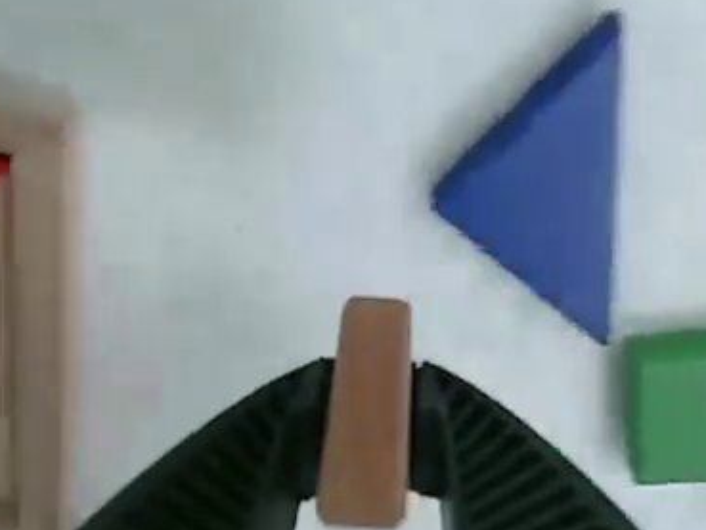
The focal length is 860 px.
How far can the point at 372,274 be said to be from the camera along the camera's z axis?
0.566 ft

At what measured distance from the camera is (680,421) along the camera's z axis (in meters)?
0.173

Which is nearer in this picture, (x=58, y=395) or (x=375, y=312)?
(x=375, y=312)

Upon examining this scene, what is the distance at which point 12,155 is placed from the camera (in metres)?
0.159

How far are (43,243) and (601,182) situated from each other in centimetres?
10.6

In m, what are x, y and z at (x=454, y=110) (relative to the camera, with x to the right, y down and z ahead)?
(0.018, -0.028, 0.154)

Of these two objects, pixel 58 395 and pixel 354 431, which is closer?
pixel 354 431

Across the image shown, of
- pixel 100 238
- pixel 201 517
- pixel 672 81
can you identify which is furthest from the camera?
pixel 100 238

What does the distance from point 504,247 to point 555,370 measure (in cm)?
3.7

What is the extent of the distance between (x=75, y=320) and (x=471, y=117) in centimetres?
9.4

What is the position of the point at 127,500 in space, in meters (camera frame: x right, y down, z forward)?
(-0.025, 0.026, 0.098)

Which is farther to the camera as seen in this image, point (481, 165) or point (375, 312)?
point (481, 165)

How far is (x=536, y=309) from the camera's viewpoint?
0.173 meters

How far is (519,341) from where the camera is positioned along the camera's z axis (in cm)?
17.7

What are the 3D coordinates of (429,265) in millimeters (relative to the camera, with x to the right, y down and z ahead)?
(15, 0, 170)

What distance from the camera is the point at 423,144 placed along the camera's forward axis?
157 millimetres

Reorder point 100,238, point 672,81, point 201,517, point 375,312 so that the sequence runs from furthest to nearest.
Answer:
point 100,238, point 672,81, point 375,312, point 201,517

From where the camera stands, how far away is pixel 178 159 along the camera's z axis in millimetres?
164

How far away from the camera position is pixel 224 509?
0.320ft

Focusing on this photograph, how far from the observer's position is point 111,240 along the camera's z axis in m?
0.175

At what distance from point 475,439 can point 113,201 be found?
9.4 centimetres

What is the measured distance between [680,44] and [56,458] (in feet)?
0.516
